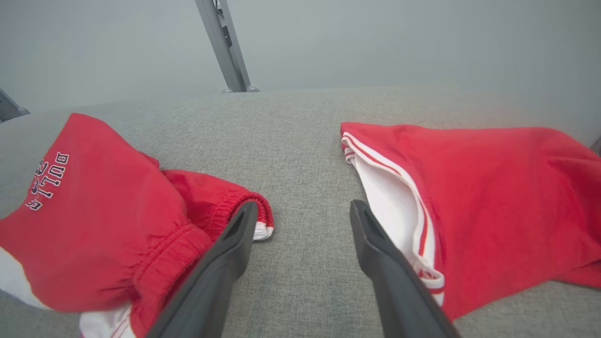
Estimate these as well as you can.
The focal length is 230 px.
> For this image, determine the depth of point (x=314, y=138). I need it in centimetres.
25.1 centimetres
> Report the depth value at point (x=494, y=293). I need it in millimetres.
128 millimetres
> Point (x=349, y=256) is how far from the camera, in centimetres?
16.4 centimetres
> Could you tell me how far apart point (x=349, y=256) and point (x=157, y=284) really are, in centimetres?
11.7 centimetres
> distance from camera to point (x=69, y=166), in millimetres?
198 millimetres
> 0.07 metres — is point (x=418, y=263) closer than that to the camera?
No
